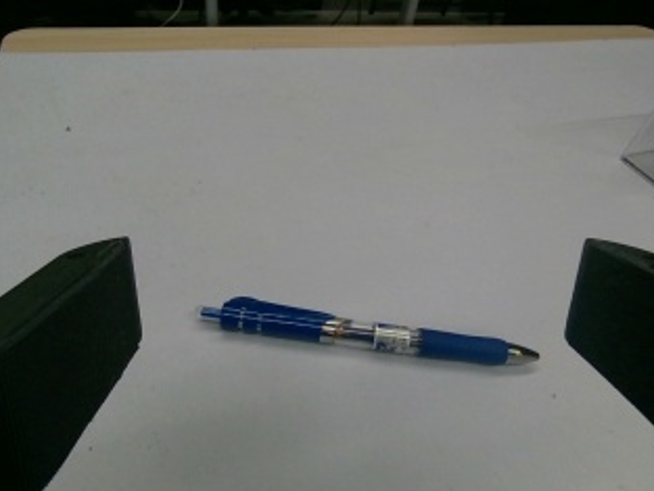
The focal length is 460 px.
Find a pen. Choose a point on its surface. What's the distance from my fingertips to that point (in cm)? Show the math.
Where the fingertips would meet: pixel (363, 281), depth ≈ 11.4 cm
Pen: pixel (247, 316), depth ≈ 19.9 cm
Ahead = object depth - fingertip depth = 19.9 - 11.4 = 8.5 cm
Right of the fingertips ≈ -4.3 cm
Down from the fingertips ≈ 2.1 cm
Total distance = √(ahead² + right² + down²) = √(8.5² + (-4.3)² + 2.1²) = 9.8 cm
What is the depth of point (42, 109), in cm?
29.4
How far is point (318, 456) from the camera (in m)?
0.169
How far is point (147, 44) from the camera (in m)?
0.410
